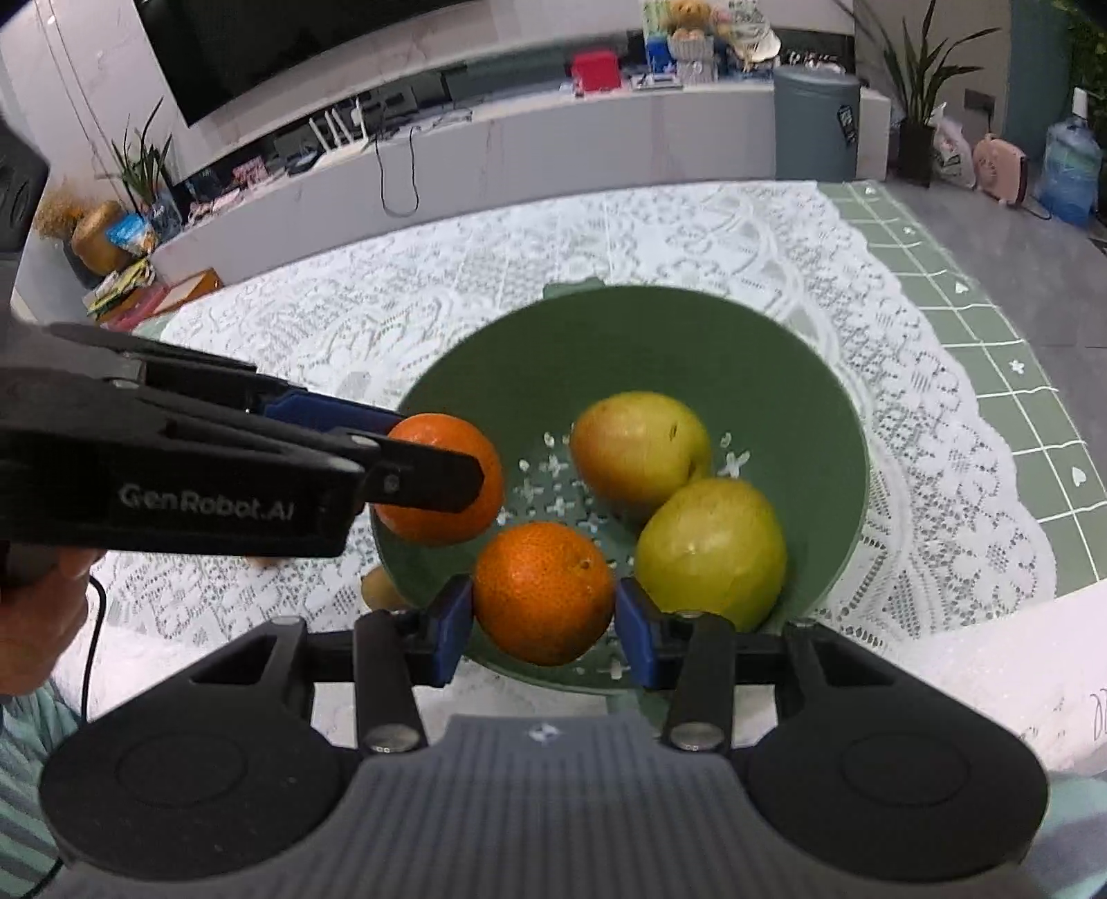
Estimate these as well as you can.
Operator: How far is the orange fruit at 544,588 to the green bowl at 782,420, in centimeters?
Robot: 15.2
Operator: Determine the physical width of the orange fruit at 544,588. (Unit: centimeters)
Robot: 4.1
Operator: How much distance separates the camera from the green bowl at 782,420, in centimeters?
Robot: 22.2
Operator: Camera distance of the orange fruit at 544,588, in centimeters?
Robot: 13.2
